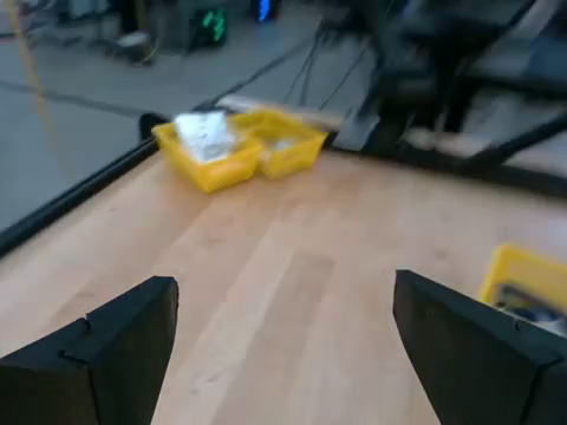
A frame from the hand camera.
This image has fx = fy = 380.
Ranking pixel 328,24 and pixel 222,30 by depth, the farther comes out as pixel 222,30.
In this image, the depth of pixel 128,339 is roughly 0.07m.
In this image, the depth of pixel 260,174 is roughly 0.61m.
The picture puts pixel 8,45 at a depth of 4.33m.
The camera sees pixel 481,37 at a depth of 0.64m.
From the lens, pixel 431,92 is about 0.63m away.
